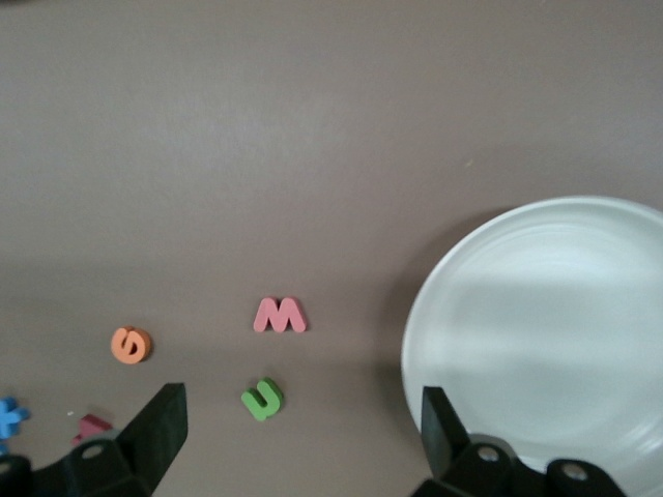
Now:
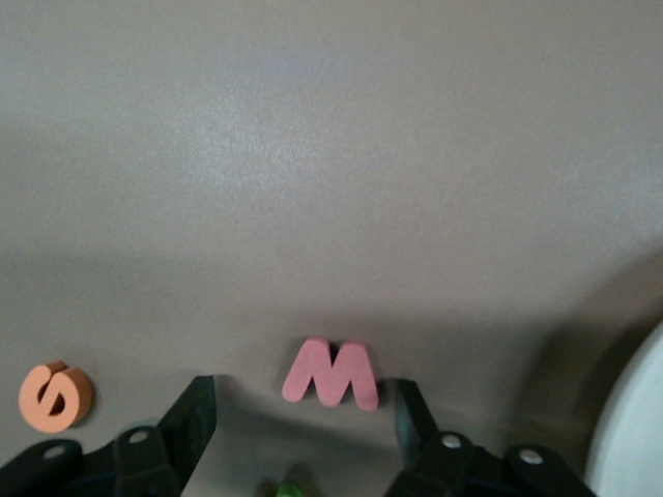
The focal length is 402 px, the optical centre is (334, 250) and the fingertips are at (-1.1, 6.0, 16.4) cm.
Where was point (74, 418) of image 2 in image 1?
[143, 355]
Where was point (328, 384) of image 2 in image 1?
[277, 321]
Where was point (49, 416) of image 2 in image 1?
[129, 355]
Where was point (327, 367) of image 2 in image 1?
[276, 312]
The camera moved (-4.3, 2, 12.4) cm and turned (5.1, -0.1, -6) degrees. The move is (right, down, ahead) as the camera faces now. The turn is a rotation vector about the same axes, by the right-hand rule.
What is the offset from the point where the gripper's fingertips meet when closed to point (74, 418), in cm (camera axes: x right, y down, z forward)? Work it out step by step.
Same point in image 1: (143, 355)
Lens distortion: small
With the camera's turn undone = (143, 355) rotated by (-5.1, 0.1, 6) degrees = (127, 373)
Parallax in x = 127 − 74 = 53 px
Pixels from centre = 127 − 334 = -207 px
Depth = (focal length × move right − pixels from centre × move ahead) / parallax = (402 × (-4.3) − (-207) × 12.4) / 53 = (-1728.6 − (-2566.8)) / 53 = 838.2 / 53 = 15.8 cm
Right of the camera ≈ -10.4 cm
Down from the camera ≈ 6.7 cm
Offset = (right, down, depth) − fingertips = (-10.4, 6.7, 15.8) − (-1.1, 6.0, 16.4) = (-9.3, 0.7, -0.6) cm
Between the fingers? no
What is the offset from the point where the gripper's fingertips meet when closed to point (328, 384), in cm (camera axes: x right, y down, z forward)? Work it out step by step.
Same point in image 1: (277, 321)
Lens distortion: small
With the camera's turn undone = (277, 321) rotated by (-5.1, 0.1, 6) degrees = (267, 352)
Parallax in x = 267 − 328 = -61 px
Pixels from centre = 267 − 334 = -67 px
Depth = (focal length × move right − pixels from centre × move ahead) / parallax = (402 × (-4.3) − (-67) × 12.4) / (-61) = (-1728.6 − (-830.8)) / (-61) = -897.8 / (-61) = 14.7 cm
Right of the camera = (x − centre x) × depth / focal length = (328 − 334) × 14.7 / 402 = -0.2 cm
Down from the camera = (y − centre y) × depth / focal length = (384 − 250) × 14.7 / 402 = 4.9 cm
Offset = (right, down, depth) − fingertips = (-0.2, 4.9, 14.7) − (-1.1, 6.0, 16.4) = (0.9, -1.1, -1.7) cm
Between the fingers? maybe
